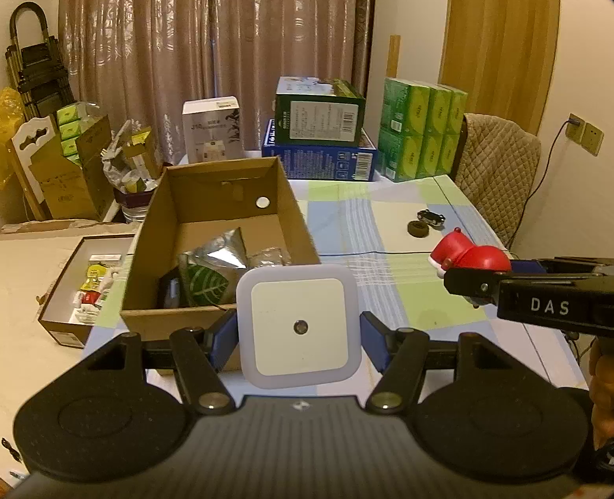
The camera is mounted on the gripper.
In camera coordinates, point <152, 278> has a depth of 36 centimeters.
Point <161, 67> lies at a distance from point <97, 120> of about 52 centimeters.
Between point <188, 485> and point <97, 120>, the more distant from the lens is point <97, 120>.
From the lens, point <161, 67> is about 127 centimeters away.
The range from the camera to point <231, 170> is 51 centimeters.
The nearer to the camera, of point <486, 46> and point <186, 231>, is point <186, 231>.
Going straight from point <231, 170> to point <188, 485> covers 52 centimeters.
